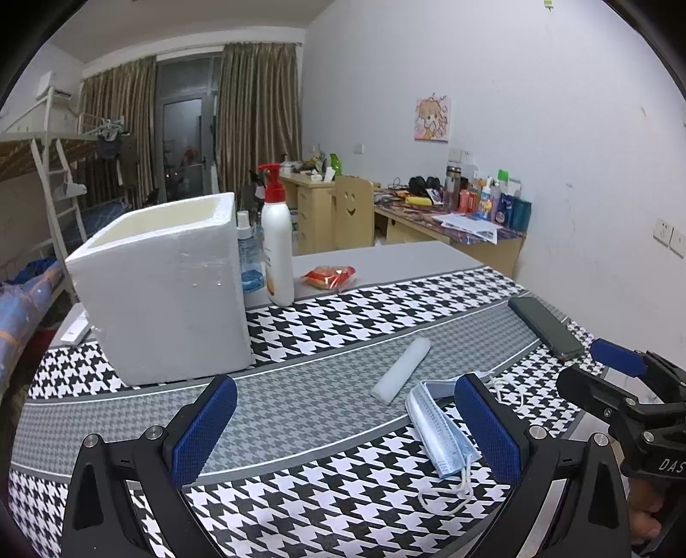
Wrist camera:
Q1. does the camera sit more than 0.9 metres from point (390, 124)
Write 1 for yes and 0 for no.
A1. 1

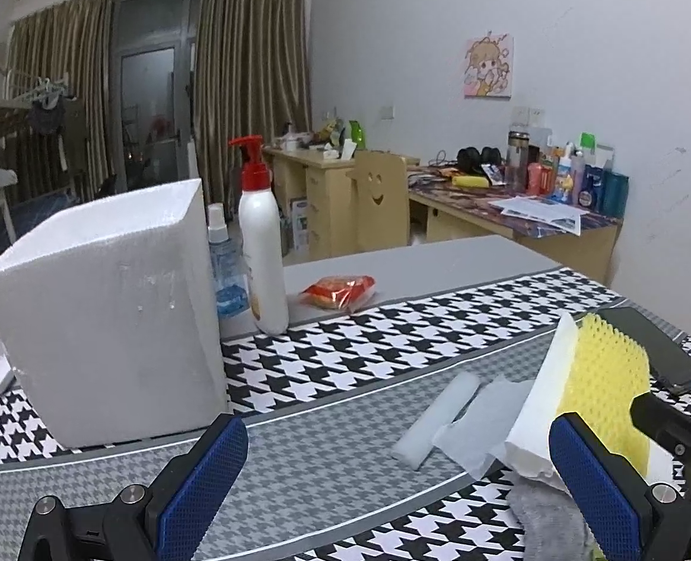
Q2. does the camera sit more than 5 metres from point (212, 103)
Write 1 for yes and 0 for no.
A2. 0

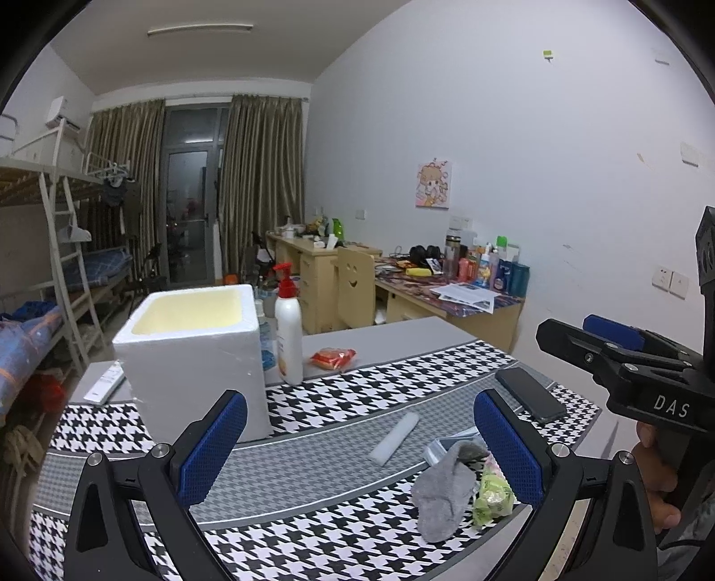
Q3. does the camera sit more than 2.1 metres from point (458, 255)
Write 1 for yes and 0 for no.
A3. 0

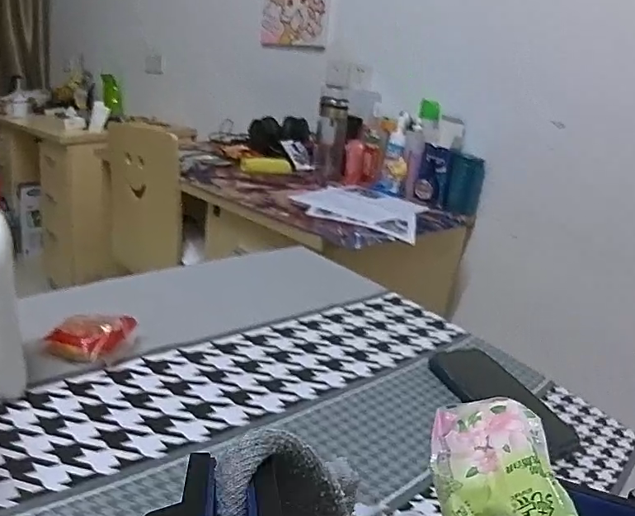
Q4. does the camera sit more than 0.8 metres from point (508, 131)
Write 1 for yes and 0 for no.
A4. 1

